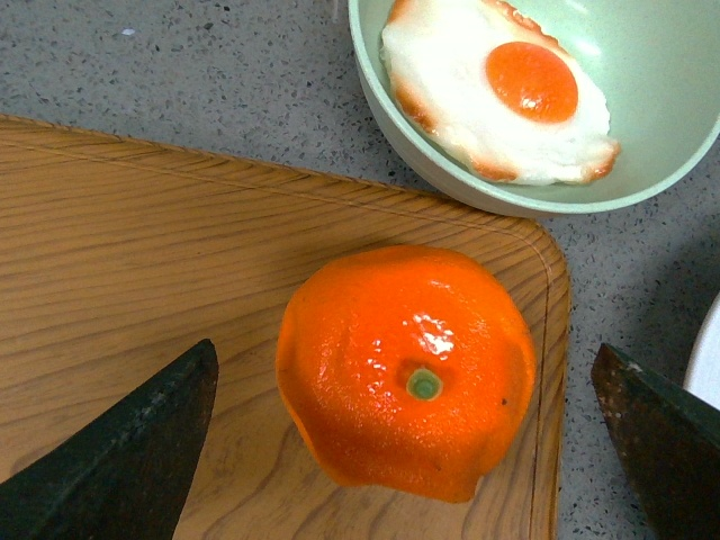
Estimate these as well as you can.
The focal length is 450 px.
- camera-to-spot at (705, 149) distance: 5.7 in
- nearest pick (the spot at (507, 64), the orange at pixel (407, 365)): the orange at pixel (407, 365)
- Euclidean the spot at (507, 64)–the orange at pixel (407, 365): 5.2 in
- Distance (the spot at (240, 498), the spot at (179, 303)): 2.8 in
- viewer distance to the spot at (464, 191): 5.7 in
